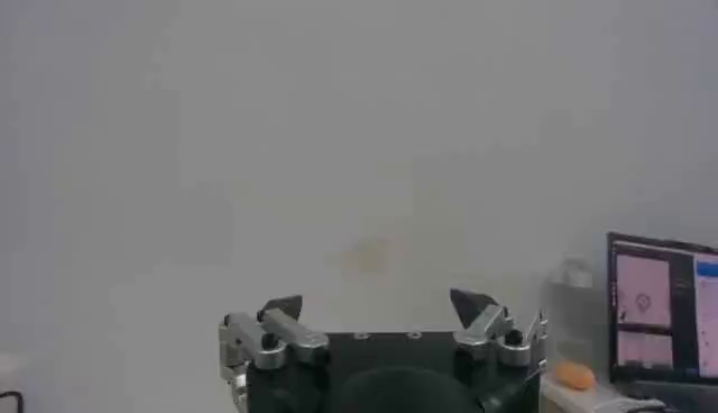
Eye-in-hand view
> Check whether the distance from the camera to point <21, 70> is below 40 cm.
No.
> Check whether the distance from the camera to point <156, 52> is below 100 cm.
Yes.
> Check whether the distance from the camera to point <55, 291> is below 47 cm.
No.
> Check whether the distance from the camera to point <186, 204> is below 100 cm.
Yes.
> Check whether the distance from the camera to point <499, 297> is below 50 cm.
No.
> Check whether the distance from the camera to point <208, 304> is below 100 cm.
Yes.
